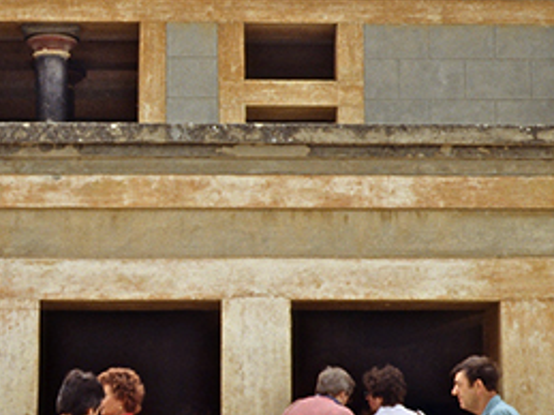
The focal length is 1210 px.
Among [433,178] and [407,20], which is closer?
[433,178]

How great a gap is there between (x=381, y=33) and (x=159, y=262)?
8739mm

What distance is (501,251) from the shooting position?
7.52 meters

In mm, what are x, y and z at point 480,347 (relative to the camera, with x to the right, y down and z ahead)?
(1576, 1088, 9391)

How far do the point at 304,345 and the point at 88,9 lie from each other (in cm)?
712

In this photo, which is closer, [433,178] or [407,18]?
[433,178]

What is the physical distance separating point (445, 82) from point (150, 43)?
3.75m

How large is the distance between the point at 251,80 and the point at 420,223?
8.97 m

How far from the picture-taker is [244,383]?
23.8 ft

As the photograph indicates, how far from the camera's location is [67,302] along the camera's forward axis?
7345 millimetres

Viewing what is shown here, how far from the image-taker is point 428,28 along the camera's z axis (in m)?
15.5

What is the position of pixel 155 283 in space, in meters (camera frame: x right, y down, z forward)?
(-0.74, 0.46, 7.30)

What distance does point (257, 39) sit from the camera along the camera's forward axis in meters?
16.1

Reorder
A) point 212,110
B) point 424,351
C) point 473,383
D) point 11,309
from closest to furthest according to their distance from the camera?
point 473,383 → point 11,309 → point 424,351 → point 212,110

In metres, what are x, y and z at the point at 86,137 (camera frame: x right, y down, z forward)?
(-1.17, -0.43, 7.39)

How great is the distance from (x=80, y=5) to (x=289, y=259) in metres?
9.10

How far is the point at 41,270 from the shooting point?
727 centimetres

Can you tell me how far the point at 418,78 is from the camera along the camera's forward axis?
1532 centimetres

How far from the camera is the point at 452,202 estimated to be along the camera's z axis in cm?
755

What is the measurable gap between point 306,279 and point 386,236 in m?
0.56

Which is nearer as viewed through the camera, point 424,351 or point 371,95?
point 424,351

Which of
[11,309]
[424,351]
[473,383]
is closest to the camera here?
[473,383]

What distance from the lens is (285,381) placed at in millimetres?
7276
